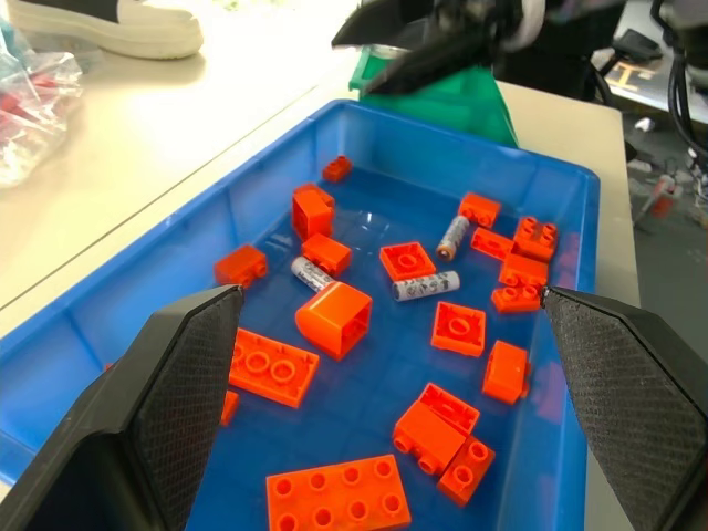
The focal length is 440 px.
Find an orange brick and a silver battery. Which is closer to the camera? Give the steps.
Orange brick: at (355, 495), depth ≈ 18.5 cm
Silver battery: at (303, 268), depth ≈ 28.0 cm
Compare the depths: 18.5 < 28.0
Closer to the camera: orange brick
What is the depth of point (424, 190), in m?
0.379
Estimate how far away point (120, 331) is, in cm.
21.7
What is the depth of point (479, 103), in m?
0.371
